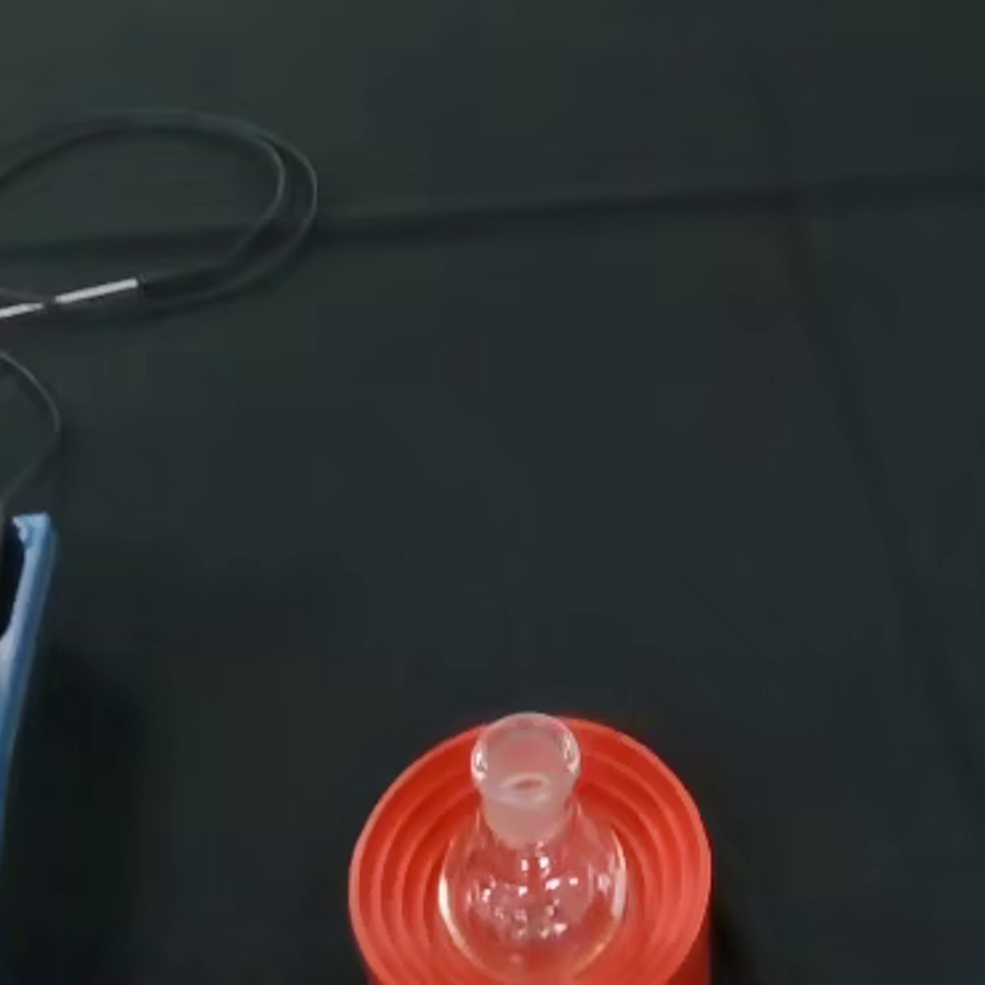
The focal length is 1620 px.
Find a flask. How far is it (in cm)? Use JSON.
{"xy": [528, 866], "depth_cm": 41.6}
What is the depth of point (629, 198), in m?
0.735
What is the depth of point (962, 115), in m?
0.784
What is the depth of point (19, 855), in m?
0.487
